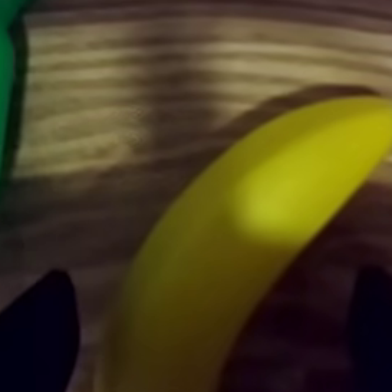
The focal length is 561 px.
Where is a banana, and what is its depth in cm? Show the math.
Location: (254, 231)
Endpoints: (170, 207), (275, 280)
Size in pixels = √((275 - 170)² + (280 - 207)²) = 128 px
Real size ≈ 2.8 cm
Distance from the camera = focal length · real size / size in pixels = 561 · 2.8 / 128 = 12.3 cm
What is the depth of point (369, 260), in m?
0.151
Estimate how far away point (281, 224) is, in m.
0.118
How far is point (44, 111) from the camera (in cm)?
14.8
